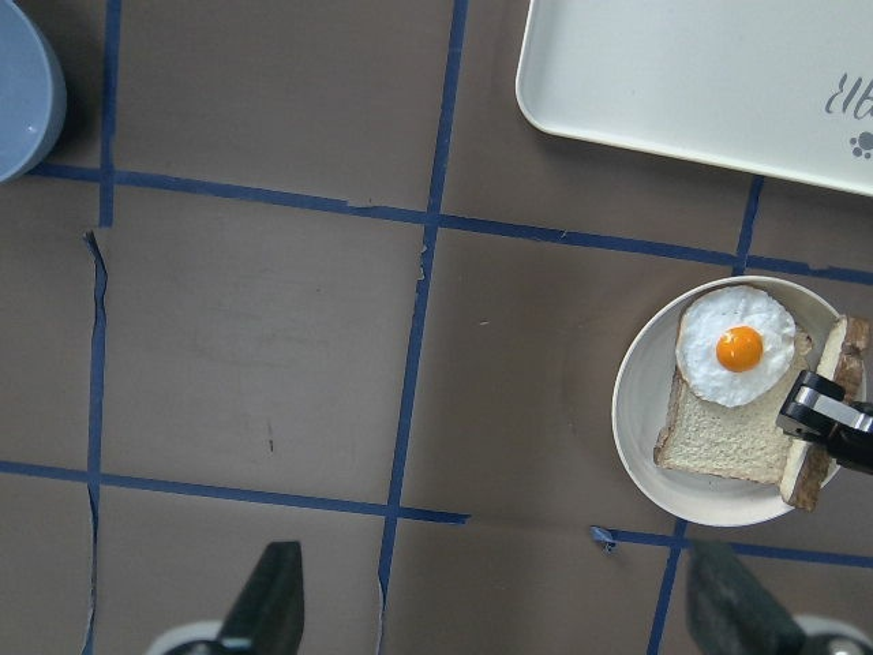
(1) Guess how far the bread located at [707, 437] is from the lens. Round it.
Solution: Roughly 0.49 meters.
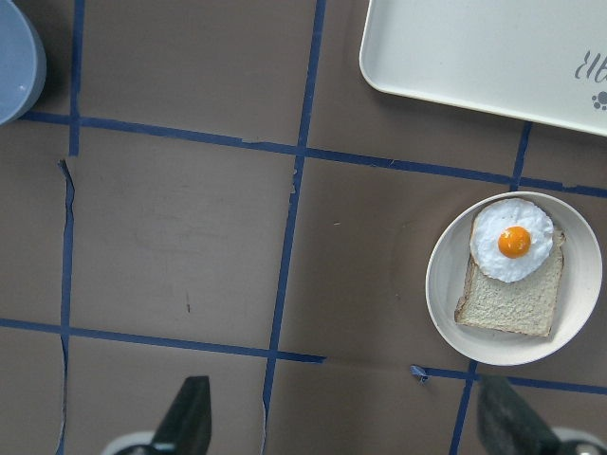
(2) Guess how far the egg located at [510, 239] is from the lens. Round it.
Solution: Roughly 0.46 meters.
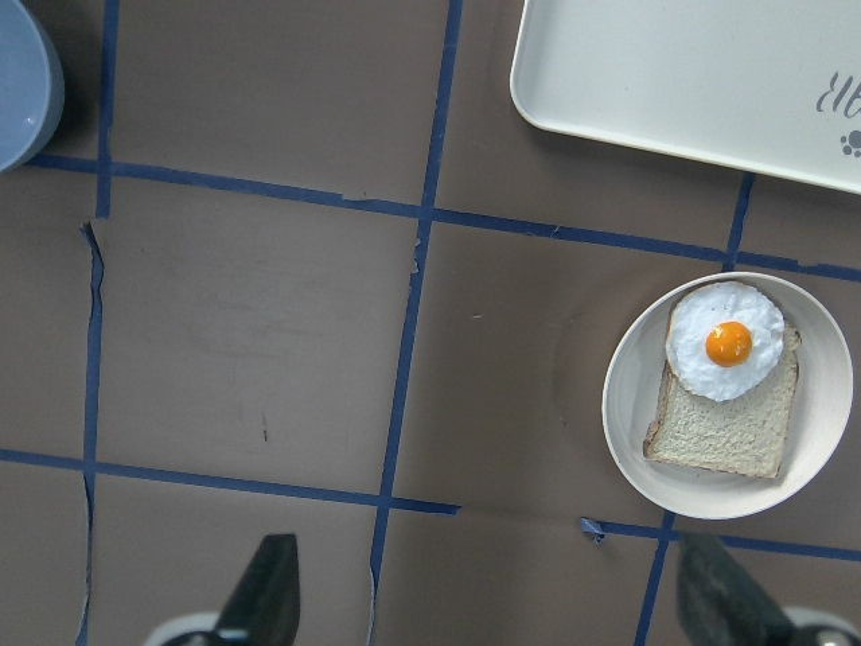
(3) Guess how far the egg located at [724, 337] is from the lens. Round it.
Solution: Roughly 0.46 meters.
